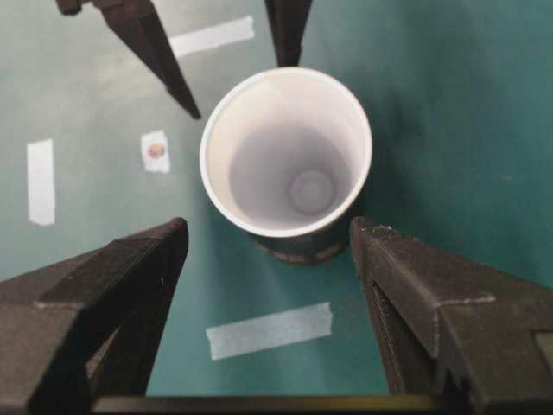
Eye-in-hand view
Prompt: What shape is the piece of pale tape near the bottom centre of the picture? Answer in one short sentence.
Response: It is a long, thin rectangle.

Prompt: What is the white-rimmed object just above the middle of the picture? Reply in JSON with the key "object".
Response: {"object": "cup"}

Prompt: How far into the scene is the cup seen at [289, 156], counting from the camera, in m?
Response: 0.315 m.

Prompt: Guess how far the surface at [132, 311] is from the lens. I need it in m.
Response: 0.126 m.

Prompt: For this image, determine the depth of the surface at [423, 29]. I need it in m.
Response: 0.373 m.

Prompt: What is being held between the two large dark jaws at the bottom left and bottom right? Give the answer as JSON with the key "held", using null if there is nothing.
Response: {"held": null}

